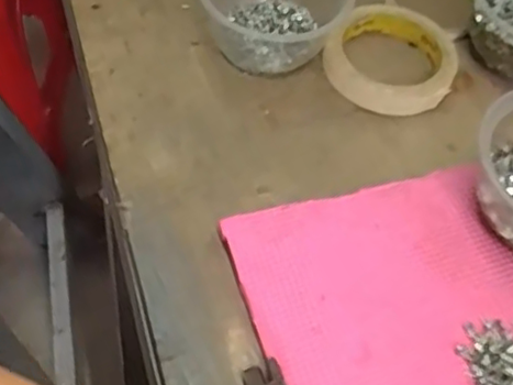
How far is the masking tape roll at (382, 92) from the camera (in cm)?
54.4
